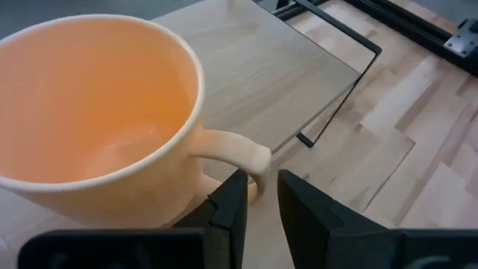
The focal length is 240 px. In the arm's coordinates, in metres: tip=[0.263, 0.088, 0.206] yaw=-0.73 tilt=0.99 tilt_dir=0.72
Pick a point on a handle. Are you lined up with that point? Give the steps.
Handle: at (222, 146)
Spot straight below the gripper: (263, 179)
Offset right in the image ≈ -0.020 m
Offset up in the image ≈ 0.006 m
Image right, in the arm's axes = (cos(yaw), sin(yaw)) = (cos(-0.73), sin(-0.73)) = (0.745, -0.667)
Image up, in the arm's axes = (-sin(yaw), cos(yaw)) = (0.667, 0.745)
Move = offset right * image right + offset up * image up = -0.020 * (0.745, -0.667) + 0.006 * (0.667, 0.745) = (-0.011, 0.018) m
Goal = tip + move = (0.263, 0.088) + (-0.011, 0.018) = (0.252, 0.106) m
Distance to move = sqrt((-0.011)^2 + 0.018^2) = 0.021 m
Lined up (within 0.02 m)? 0.021 >= 0.02, so no
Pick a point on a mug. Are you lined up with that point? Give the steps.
Mug: at (107, 141)
Spot straight below the gripper: (263, 179)
Offset right in the image ≈ -0.087 m
Offset up in the image ≈ 0.036 m
Image right, in the arm's axes = (cos(yaw), sin(yaw)) = (cos(-0.73), sin(-0.73)) = (0.745, -0.667)
Image up, in the arm's axes = (-sin(yaw), cos(yaw)) = (0.667, 0.745)
Move = offset right * image right + offset up * image up = -0.087 * (0.745, -0.667) + 0.036 * (0.667, 0.745) = (-0.041, 0.085) m
Goal = tip + move = (0.263, 0.088) + (-0.041, 0.085) = (0.222, 0.173) m
Distance to move = sqrt((-0.041)^2 + 0.085^2) = 0.094 m
Lined up (within 0.02 m)? 0.094 >= 0.02, so no
